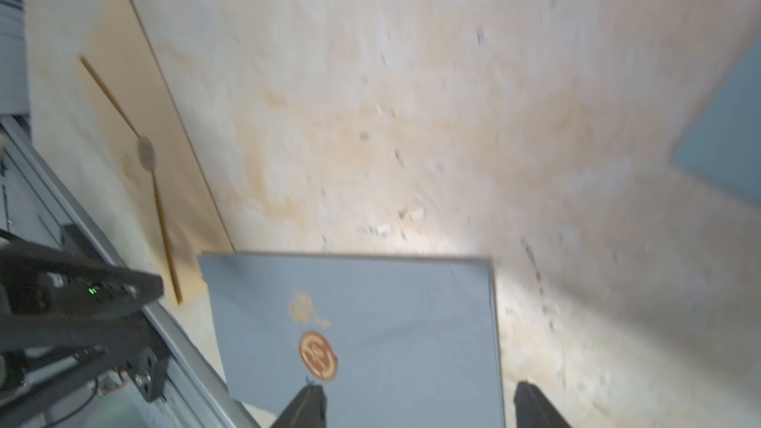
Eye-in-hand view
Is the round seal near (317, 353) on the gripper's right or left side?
Left

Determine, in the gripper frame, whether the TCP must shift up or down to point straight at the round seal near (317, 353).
Down

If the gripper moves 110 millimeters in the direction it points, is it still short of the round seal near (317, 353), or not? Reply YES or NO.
NO

